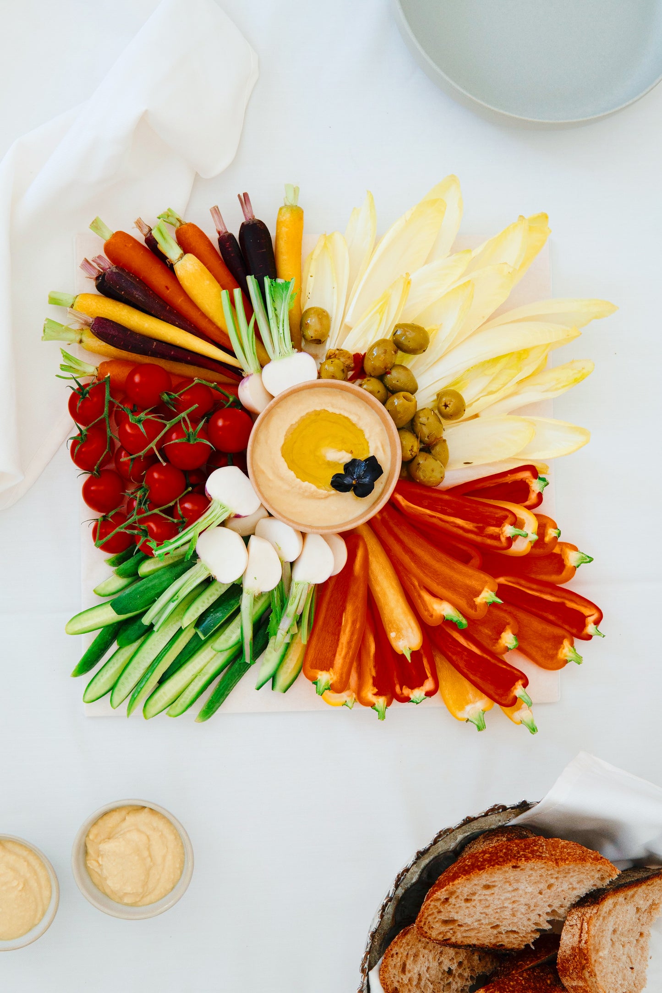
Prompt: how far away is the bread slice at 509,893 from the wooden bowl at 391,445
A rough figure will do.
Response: 314 millimeters

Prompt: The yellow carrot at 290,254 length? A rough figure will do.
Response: 131 millimeters

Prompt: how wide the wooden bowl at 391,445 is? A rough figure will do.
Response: 113 millimeters

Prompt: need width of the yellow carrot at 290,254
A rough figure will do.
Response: 19 millimeters

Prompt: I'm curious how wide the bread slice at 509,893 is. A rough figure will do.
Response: 68 millimeters

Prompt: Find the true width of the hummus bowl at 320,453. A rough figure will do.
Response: 113 millimeters

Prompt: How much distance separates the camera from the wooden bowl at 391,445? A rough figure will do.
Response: 635 millimeters

